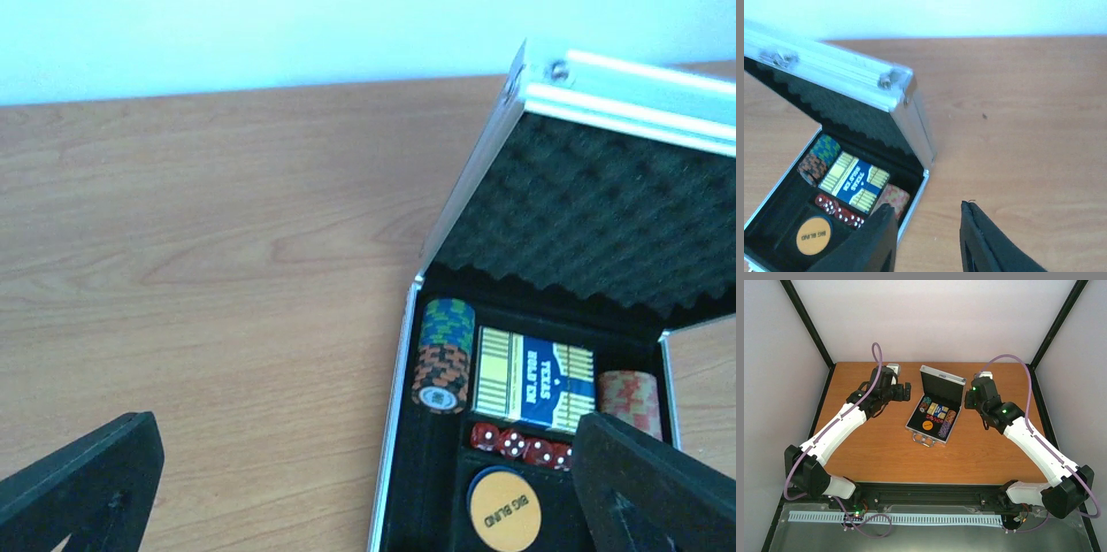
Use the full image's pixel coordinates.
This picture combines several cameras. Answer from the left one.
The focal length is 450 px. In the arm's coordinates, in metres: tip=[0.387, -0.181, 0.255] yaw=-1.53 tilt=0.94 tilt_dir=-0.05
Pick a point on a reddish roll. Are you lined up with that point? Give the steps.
Reddish roll: pixel (630, 397)
Spot straight below the gripper: (322, 496)
Gap right in the picture ≈ 0.214 m
Gap up in the picture ≈ 0.062 m
Picture right, in the arm's axes = (cos(yaw), sin(yaw)) = (cos(-1.53), sin(-1.53)) = (0.041, -0.999)
Picture up, in the arm's axes = (-sin(yaw), cos(yaw)) = (0.999, 0.041)
Move = gap right × picture right + gap up × picture up = 0.214 × (0.041, -0.999) + 0.062 × (0.999, 0.041) = (0.071, -0.211) m
Goal = tip + move = (0.387, -0.181) + (0.071, -0.211) = (0.458, -0.392) m
Distance to move = √(0.071² + (-0.211)²) = 0.223 m
Lined up (within 0.02 m)? 0.223 ≥ 0.02, so no
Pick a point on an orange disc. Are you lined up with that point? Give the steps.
Orange disc: pixel (506, 511)
Spot straight below the gripper: (322, 496)
Gap right in the picture ≈ 0.125 m
Gap up in the picture ≈ -0.009 m
Picture right, in the arm's axes = (cos(yaw), sin(yaw)) = (cos(-1.53), sin(-1.53)) = (0.041, -0.999)
Picture up, in the arm's axes = (-sin(yaw), cos(yaw)) = (0.999, 0.041)
Move = gap right × picture right + gap up × picture up = 0.125 × (0.041, -0.999) + (-0.009) × (0.999, 0.041) = (-0.004, -0.125) m
Goal = tip + move = (0.387, -0.181) + (-0.004, -0.125) = (0.383, -0.306) m
Distance to move = √((-0.004)² + (-0.125)²) = 0.125 m
Lined up (within 0.02 m)? 0.125 ≥ 0.02, so no
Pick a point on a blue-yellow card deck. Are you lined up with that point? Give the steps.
Blue-yellow card deck: pixel (535, 379)
Spot straight below the gripper: (322, 496)
Gap right in the picture ≈ 0.153 m
Gap up in the picture ≈ 0.078 m
Picture right, in the arm's axes = (cos(yaw), sin(yaw)) = (cos(-1.53), sin(-1.53)) = (0.041, -0.999)
Picture up, in the arm's axes = (-sin(yaw), cos(yaw)) = (0.999, 0.041)
Move = gap right × picture right + gap up × picture up = 0.153 × (0.041, -0.999) + 0.078 × (0.999, 0.041) = (0.084, -0.150) m
Goal = tip + move = (0.387, -0.181) + (0.084, -0.150) = (0.471, -0.331) m
Distance to move = √(0.084² + (-0.150)²) = 0.172 m
Lined up (within 0.02 m)? 0.172 ≥ 0.02, so no
